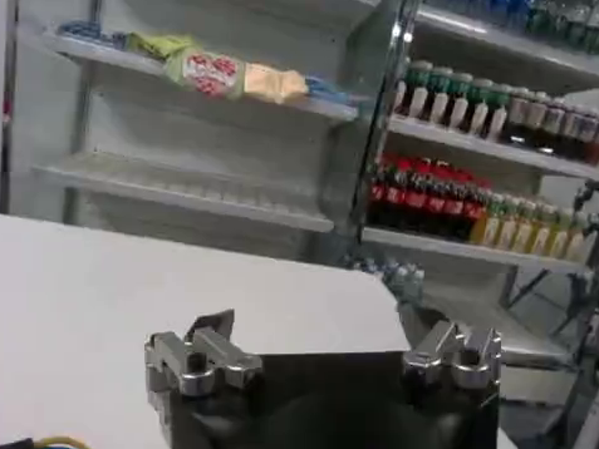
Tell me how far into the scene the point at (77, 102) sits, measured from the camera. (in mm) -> Approximately 1502 mm.
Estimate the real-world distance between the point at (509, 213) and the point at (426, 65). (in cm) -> roughly 59.7 cm
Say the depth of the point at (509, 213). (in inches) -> It's roughly 57.4 in from the lens.
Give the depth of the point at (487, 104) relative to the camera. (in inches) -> 54.3 in, roughly.
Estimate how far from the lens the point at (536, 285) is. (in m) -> The depth is 1.943 m.
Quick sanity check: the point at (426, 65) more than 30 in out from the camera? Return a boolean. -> true
